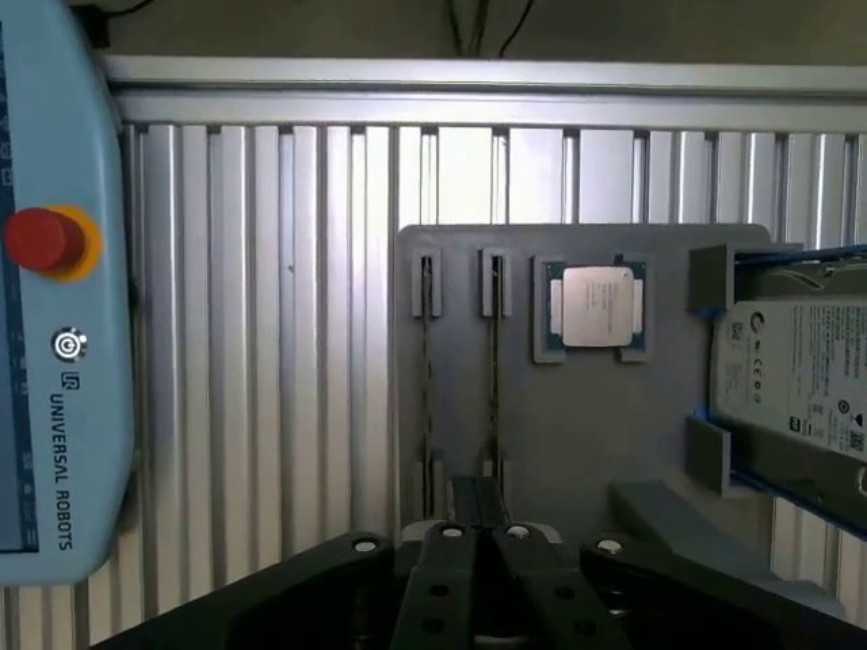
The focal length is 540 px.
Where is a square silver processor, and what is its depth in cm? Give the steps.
Location: (598, 304)
Endpoints: (553, 306), (634, 306)
Apparent span = 634 - 553 = 81 px
Physical span: about 4.3 cm
Distance from the camera = focal length * physical span / apparent span = 540 * 4.3 / 81 = 28.7 cm
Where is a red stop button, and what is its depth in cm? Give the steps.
Location: (44, 240)
Endpoints: (44, 209), (44, 271)
Apparent span = 271 - 209 = 62 px
Physical span: about 2.8 cm
Distance from the camera = focal length * physical span / apparent span = 540 * 2.8 / 62 = 24.4 cm
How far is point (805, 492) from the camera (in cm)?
22.2
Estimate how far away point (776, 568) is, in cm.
31.2
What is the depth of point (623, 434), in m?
0.30
